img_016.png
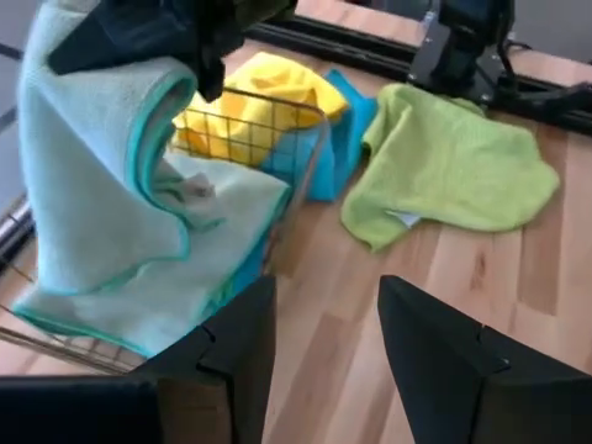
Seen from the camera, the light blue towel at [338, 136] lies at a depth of 52.0 centimetres.
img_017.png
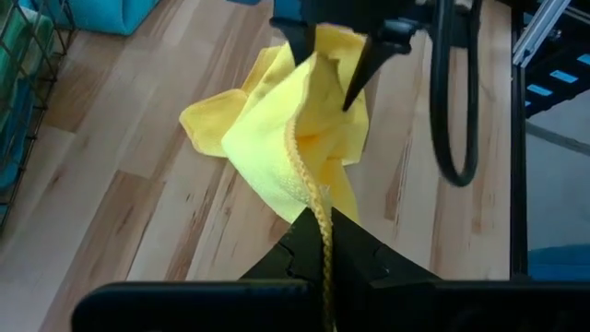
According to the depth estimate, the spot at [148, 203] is 26.1 centimetres from the camera.
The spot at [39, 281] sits 22.8 centimetres from the camera.
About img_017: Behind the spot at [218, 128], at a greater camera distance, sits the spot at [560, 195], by 118.8 centimetres.
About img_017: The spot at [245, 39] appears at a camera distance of 33.0 centimetres.
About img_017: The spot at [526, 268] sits 32.3 centimetres from the camera.
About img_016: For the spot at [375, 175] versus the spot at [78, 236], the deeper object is the spot at [375, 175].
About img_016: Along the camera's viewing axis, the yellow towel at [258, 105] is 47.4 centimetres out.
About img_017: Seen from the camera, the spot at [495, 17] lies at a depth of 42.9 centimetres.
